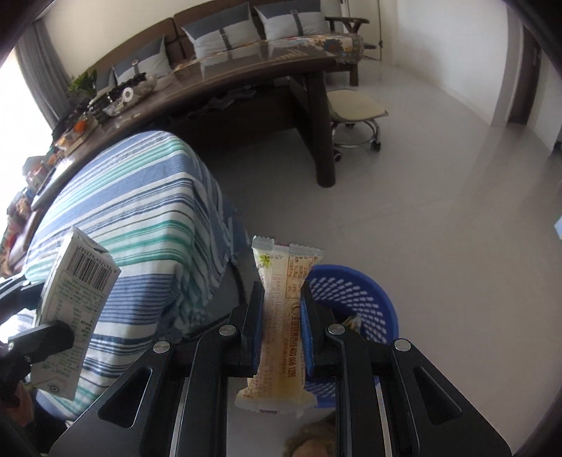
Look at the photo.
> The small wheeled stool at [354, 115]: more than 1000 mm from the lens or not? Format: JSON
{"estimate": false}
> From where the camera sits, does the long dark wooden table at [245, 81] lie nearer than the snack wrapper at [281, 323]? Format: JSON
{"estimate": false}
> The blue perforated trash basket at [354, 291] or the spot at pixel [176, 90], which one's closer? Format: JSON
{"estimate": "blue perforated trash basket at [354, 291]"}
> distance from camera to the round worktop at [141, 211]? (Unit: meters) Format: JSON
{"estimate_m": 0.246}
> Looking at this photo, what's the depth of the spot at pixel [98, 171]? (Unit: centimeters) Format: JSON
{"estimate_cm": 37.7}
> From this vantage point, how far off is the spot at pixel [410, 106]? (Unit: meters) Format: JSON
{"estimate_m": 1.101}
